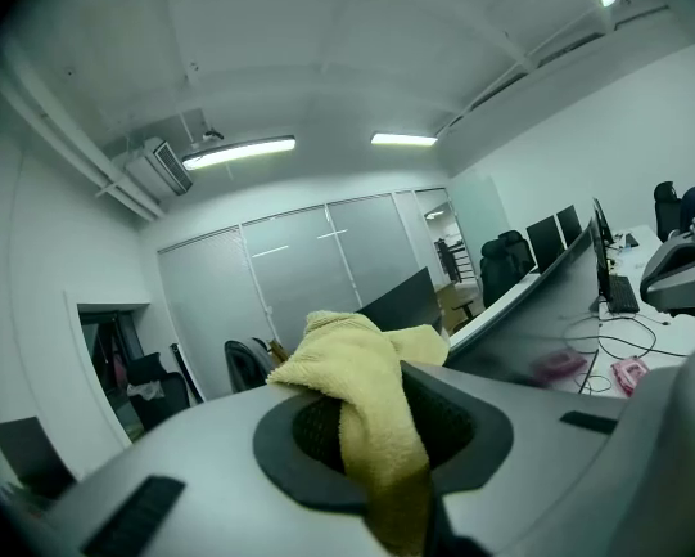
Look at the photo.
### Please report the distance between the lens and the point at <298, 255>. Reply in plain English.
2.52 m.

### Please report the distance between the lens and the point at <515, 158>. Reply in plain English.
2.15 m.

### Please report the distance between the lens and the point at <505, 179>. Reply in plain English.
2.45 m.

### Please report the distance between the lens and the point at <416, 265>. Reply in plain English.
3.05 m.

